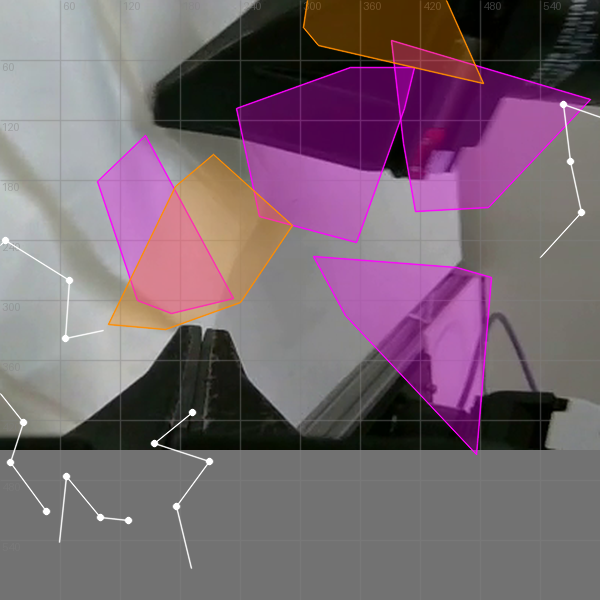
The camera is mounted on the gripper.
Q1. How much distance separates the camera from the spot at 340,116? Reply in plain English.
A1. I'd say 0.214 m.

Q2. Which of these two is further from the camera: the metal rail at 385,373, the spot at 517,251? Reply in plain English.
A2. I think the spot at 517,251.

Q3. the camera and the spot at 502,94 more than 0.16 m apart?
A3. Yes.

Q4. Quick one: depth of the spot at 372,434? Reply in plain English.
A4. 0.507 m, roughly.

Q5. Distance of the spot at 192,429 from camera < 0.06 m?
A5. No.

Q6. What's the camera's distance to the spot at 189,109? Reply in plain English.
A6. Around 0.217 m.

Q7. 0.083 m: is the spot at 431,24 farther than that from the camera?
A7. Yes.

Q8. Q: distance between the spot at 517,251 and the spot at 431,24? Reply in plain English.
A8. The distance is about 0.585 m.

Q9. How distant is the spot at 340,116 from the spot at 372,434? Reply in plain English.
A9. 0.371 m or so.

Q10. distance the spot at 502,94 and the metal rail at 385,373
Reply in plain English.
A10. Roughly 0.379 m.

